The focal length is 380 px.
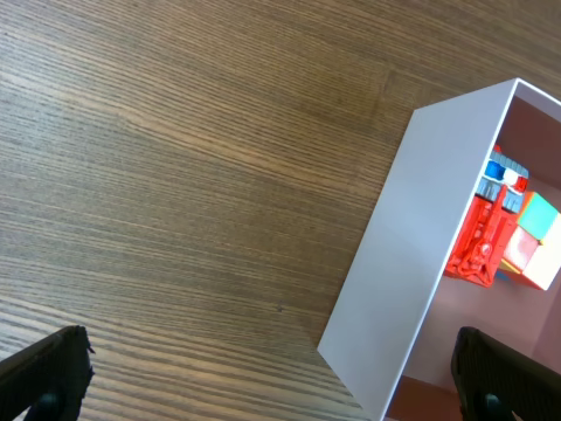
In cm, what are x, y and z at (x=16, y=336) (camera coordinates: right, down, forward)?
(-16.2, 7.7, 22.8)

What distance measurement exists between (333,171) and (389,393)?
0.14 meters

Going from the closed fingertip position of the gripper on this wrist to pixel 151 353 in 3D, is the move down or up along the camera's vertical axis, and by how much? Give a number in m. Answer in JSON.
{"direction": "down", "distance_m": 0.061}

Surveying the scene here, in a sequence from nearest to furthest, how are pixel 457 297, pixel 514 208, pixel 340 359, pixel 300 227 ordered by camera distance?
pixel 514 208 → pixel 340 359 → pixel 300 227 → pixel 457 297

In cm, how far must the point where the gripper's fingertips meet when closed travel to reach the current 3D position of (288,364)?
19.2

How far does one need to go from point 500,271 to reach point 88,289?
0.31 m

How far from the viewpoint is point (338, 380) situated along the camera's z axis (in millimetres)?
281

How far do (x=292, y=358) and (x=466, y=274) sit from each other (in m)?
0.13

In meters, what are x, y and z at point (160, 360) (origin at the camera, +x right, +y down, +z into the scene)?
(-0.080, 0.100, 0.250)

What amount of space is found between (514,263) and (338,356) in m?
0.13

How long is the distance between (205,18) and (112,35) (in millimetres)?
58

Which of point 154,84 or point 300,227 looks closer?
point 154,84

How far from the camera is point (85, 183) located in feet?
0.76

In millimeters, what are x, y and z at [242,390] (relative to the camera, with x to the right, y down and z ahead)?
(-27, 126, 264)

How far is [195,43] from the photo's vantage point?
242 mm

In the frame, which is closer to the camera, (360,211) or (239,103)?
(239,103)

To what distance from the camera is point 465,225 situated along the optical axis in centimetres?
22.0

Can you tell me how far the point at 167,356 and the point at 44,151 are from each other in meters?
0.15

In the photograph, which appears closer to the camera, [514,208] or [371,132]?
[514,208]

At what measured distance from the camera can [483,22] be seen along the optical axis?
28.9cm

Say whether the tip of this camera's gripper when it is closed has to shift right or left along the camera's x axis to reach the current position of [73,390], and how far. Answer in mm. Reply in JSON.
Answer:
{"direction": "left", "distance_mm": 45}

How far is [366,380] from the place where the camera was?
8.29 inches

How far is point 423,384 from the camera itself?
28.9 centimetres

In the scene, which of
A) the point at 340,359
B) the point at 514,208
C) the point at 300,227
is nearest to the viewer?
the point at 514,208

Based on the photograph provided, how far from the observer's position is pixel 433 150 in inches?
9.40

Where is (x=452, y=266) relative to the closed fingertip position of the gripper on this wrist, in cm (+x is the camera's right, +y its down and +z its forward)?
(10.4, -0.1, 12.9)

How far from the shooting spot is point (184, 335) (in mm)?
252
